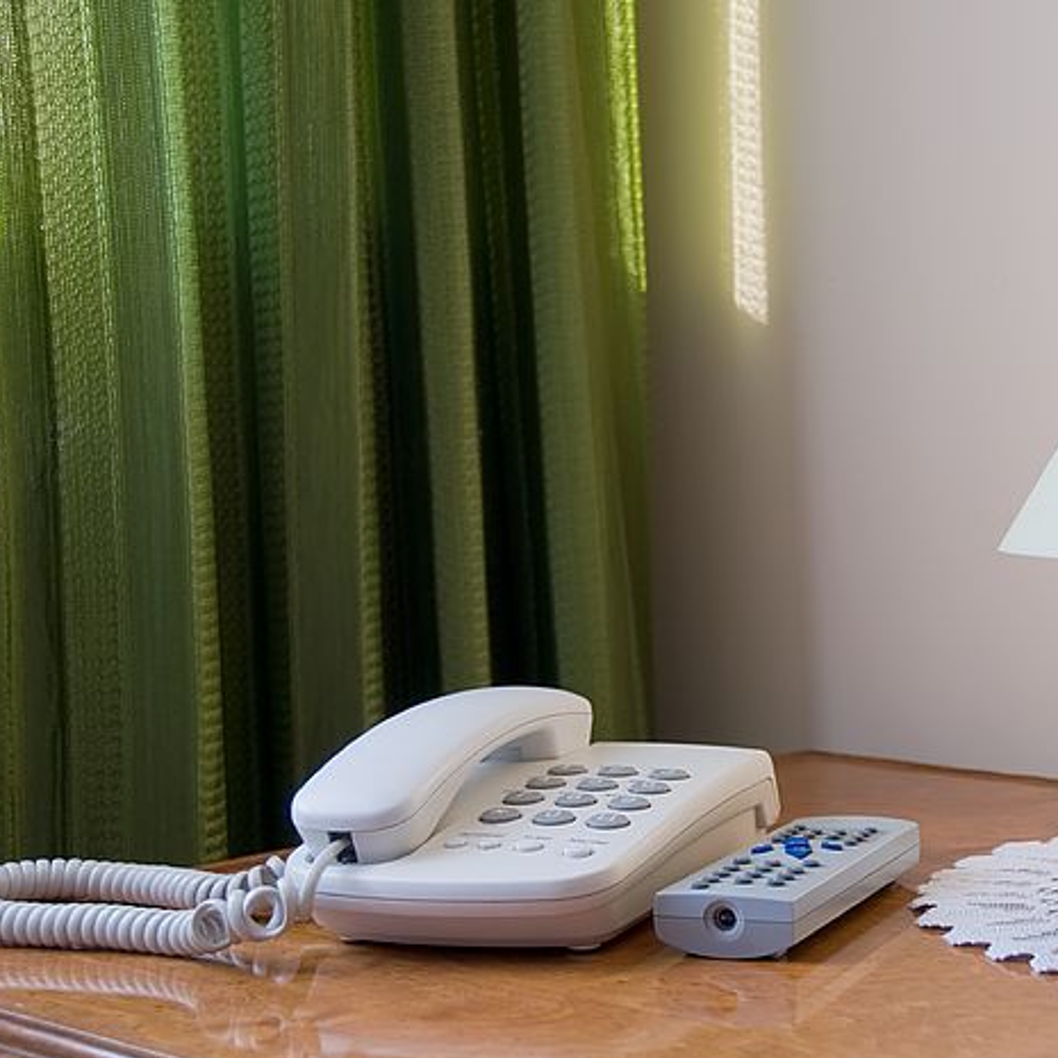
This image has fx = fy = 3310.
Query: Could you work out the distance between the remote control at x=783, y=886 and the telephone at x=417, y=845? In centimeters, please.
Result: 13.7 cm
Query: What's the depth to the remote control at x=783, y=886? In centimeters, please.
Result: 120.2 cm
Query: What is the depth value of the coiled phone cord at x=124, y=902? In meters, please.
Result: 1.270 m
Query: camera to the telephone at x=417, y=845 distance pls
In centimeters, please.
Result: 122.2 cm
